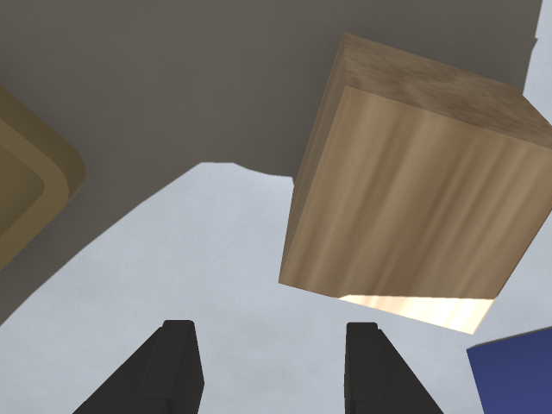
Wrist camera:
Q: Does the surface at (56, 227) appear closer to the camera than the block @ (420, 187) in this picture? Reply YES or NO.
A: NO
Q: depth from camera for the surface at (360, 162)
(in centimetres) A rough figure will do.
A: 11 cm
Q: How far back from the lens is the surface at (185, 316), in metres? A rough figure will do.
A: 0.22 m
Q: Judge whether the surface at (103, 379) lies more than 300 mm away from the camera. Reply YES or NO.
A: NO
